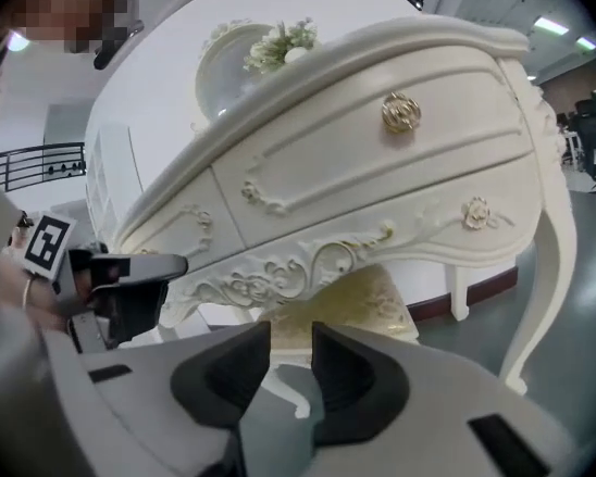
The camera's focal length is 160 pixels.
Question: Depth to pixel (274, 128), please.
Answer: That's 0.149 meters.

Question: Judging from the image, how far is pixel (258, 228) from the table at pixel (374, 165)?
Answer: Best guess: 0.139 meters.

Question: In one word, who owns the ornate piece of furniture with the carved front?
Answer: Unknown

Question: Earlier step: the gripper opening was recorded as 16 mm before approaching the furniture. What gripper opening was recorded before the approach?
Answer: 16 mm

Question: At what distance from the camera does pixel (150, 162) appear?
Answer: I'd estimate 0.668 meters.

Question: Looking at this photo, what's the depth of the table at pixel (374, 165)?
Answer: Approximately 0.137 meters.

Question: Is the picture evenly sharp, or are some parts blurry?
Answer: Blurry in places, especially near the edges

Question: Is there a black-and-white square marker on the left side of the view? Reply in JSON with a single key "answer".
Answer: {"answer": "yes"}

